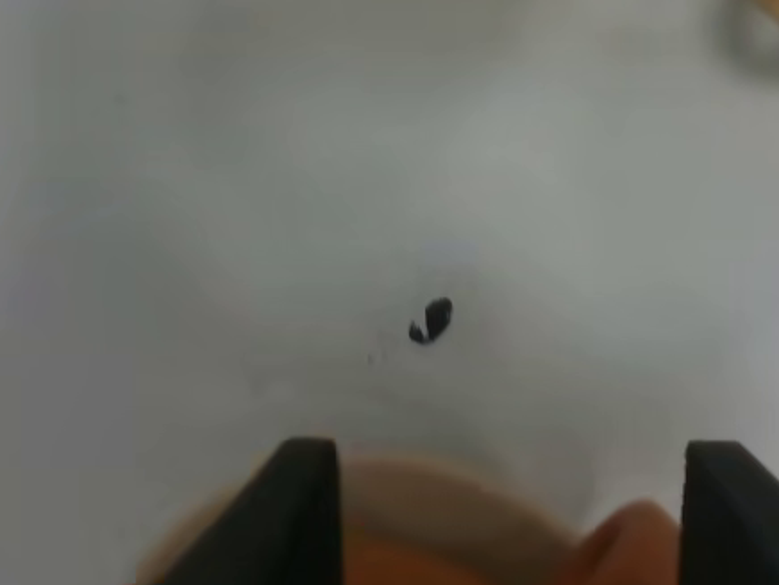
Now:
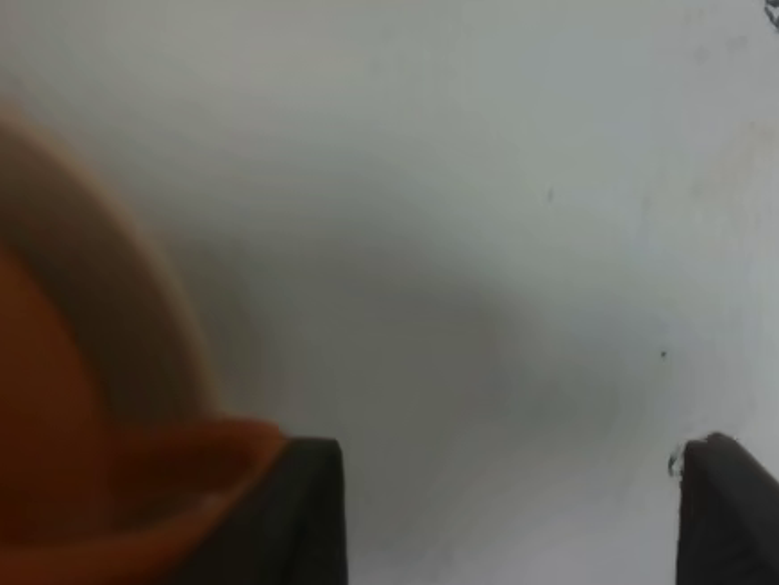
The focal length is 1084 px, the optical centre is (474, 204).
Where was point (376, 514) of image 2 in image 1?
out of view
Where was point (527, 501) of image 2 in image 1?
out of view
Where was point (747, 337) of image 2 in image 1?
out of view
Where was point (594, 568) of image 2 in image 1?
out of view
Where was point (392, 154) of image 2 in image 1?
out of view
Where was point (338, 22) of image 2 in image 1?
out of view
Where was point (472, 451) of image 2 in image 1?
out of view
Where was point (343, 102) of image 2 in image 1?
out of view
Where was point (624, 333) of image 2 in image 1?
out of view
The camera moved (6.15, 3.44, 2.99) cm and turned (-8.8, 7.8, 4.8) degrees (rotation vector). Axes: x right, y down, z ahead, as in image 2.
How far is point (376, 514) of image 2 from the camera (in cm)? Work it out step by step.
In image 1: out of view, so can't triangulate
Estimated depth ≈ 16.5 cm
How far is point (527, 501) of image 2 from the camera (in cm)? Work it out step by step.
In image 1: out of view, so can't triangulate
Estimated depth ≈ 16.1 cm
